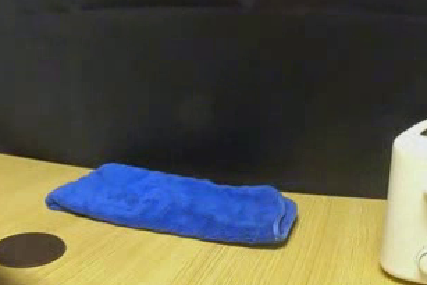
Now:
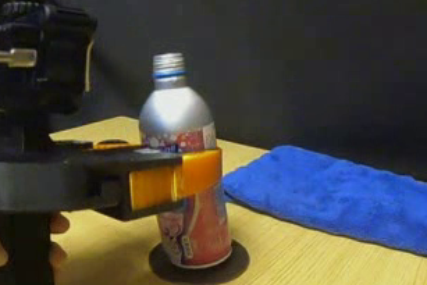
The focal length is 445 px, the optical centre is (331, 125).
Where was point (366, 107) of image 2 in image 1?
[168, 124]
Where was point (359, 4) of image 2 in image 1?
[155, 36]
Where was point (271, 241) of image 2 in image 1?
[84, 237]
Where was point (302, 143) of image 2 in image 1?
[124, 161]
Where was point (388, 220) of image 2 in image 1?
[179, 214]
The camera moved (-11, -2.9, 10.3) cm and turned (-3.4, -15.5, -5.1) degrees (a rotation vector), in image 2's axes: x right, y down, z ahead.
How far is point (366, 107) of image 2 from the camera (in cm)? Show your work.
Match in image 1: (168, 124)
Lens distortion: too large to triangulate
Depth by eye ≈ 58.3 cm
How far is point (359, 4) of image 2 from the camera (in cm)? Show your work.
Match in image 1: (155, 36)
Lens distortion: too large to triangulate
Depth by eye ≈ 54.3 cm
